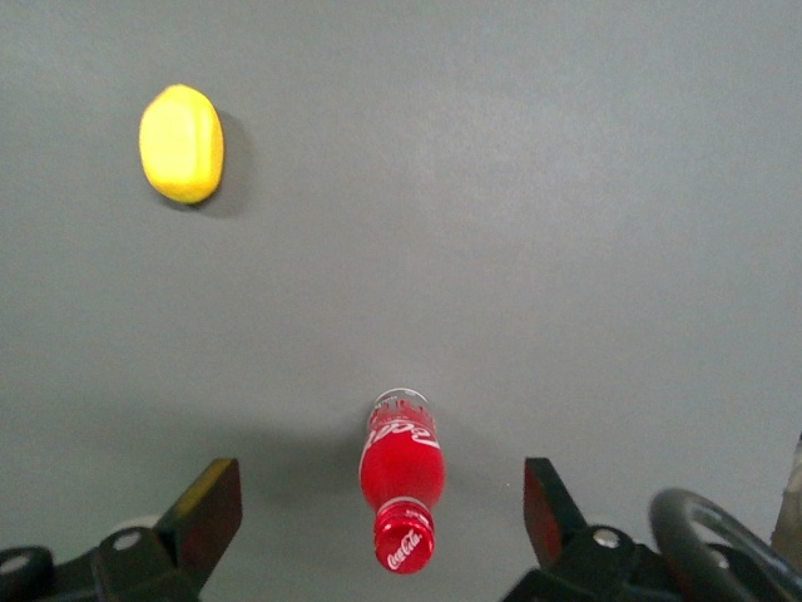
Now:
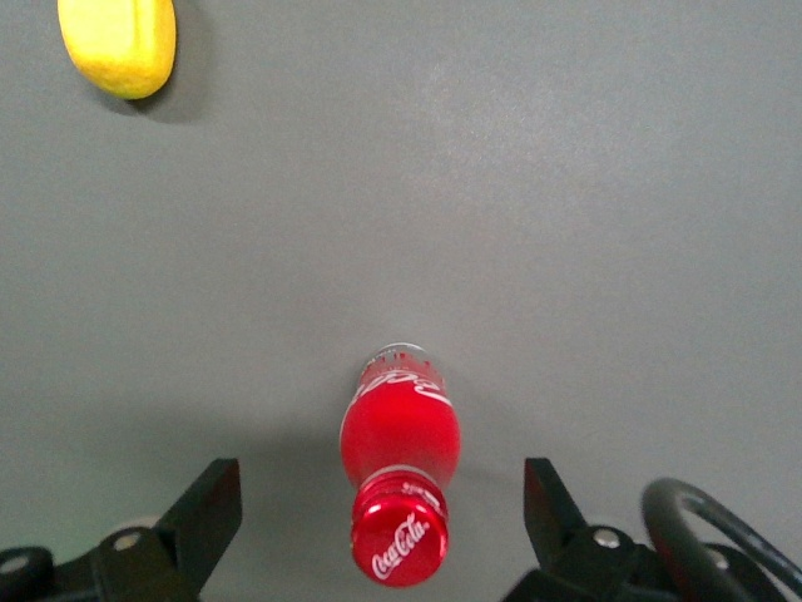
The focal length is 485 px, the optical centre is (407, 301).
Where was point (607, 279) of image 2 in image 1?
[562, 335]
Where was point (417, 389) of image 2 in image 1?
[414, 437]
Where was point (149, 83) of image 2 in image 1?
[204, 192]
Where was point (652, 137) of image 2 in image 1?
[596, 224]
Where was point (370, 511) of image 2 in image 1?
[386, 527]
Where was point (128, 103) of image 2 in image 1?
[186, 205]
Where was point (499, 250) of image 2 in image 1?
[477, 314]
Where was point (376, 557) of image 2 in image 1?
[390, 555]
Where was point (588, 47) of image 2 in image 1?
[545, 155]
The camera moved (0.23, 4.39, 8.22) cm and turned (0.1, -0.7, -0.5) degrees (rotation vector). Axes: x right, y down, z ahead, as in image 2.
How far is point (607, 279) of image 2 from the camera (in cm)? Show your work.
In image 1: (562, 335)
Lens distortion: small
Corrected for the turn = (562, 335) rotated by (-0.1, 0.7, 0.5) degrees = (568, 337)
Disparity in y = 337 - 279 = 58 px
Pixels from centre = 337 - 301 = 36 px
Depth = (focal length × move down - pixels from centre × move ahead) / disparity = (485 × 4.39 - 36 × 8.22) / 58 = (2129.15 - 295.92) / 58 = 1833.23 / 58 = 31.6 cm
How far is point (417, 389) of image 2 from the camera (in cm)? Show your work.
In image 1: (414, 437)
Lens distortion: small
Corrected for the turn = (414, 437) rotated by (-0.1, 0.7, 0.5) degrees = (419, 438)
Disparity in y = 438 - 389 = 49 px
Pixels from centre = 438 - 301 = 137 px
Depth = (focal length × move down - pixels from centre × move ahead) / disparity = (485 × 4.39 - 137 × 8.22) / 49 = (2129.15 - 1126.14) / 49 = 1003.01 / 49 = 20.5 cm
